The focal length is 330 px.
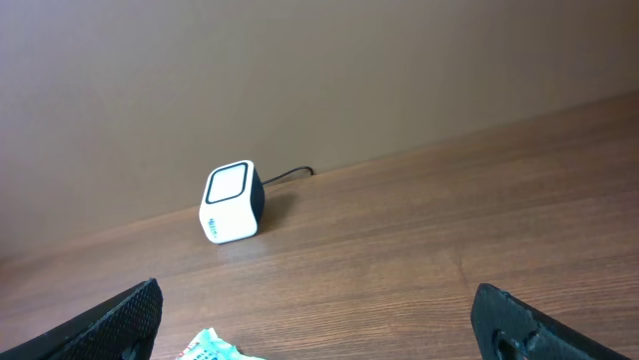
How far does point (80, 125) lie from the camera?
640 millimetres

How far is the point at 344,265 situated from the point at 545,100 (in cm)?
46.0

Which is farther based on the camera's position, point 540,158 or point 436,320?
point 540,158

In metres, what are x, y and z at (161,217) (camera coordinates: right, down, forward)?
(-0.343, 0.085, 0.713)

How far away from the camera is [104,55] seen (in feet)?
1.876

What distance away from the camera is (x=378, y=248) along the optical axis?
39.3cm

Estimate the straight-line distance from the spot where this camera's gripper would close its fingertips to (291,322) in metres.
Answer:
0.267

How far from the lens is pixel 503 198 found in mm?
398

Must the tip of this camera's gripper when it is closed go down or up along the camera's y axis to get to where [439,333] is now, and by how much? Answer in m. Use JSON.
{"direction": "down", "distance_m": 0.095}

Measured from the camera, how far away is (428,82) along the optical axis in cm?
55.1

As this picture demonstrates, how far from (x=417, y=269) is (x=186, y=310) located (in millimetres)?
287

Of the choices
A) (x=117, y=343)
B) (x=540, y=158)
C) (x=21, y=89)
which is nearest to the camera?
(x=117, y=343)

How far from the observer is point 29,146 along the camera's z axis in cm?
67.0

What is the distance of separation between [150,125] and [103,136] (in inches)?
4.29

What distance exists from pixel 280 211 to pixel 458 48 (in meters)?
0.399

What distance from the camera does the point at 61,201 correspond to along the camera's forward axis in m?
0.732

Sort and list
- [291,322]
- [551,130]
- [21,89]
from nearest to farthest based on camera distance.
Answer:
[291,322] < [551,130] < [21,89]

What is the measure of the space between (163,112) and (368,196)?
0.418 m

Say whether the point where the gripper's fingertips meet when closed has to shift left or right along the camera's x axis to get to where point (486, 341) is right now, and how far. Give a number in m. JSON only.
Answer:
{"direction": "right", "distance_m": 0.046}

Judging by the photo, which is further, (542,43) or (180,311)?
(542,43)

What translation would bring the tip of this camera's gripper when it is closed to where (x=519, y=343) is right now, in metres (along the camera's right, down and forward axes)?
(0.046, 0.002, -0.022)

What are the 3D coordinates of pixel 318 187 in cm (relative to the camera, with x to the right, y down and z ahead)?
(0.3, 1.6, 59.3)

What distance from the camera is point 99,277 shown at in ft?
1.847

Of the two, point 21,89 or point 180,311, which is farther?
point 21,89

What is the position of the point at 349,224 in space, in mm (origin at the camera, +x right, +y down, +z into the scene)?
(47, 64, 458)

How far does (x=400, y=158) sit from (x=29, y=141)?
75.4cm

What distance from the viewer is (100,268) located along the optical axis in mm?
589
